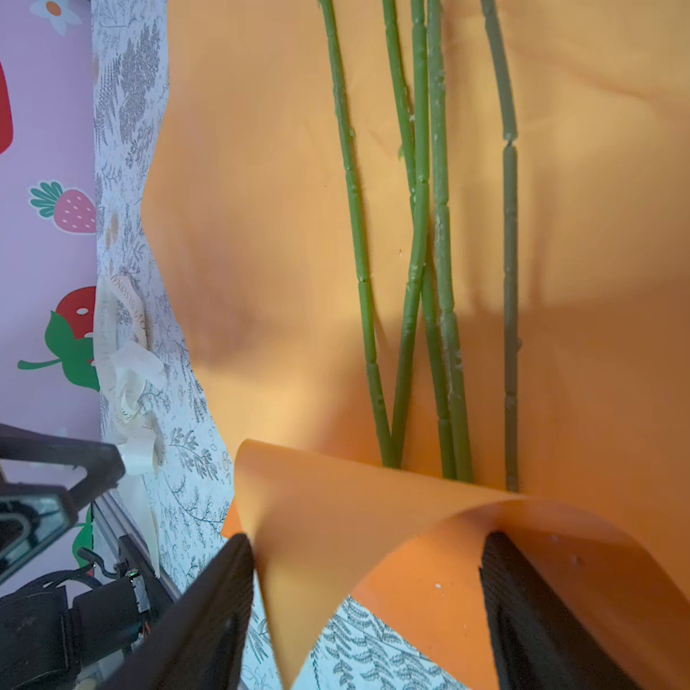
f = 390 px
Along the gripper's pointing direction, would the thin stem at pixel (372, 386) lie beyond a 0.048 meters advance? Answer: Yes
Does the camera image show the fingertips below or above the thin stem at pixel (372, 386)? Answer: Below
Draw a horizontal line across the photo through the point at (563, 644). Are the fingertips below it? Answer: No
